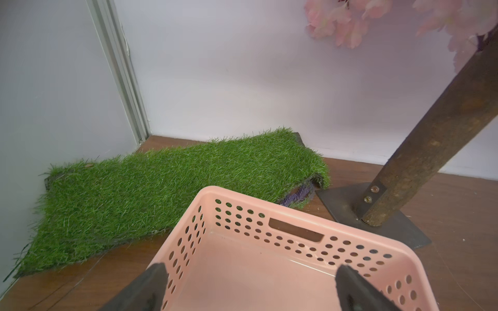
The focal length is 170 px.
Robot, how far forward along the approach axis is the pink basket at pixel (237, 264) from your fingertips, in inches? The pink basket at pixel (237, 264): 4.0 inches.
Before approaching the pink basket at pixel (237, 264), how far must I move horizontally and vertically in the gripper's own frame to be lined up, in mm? It's 16 millimetres to the left and 151 millimetres down.
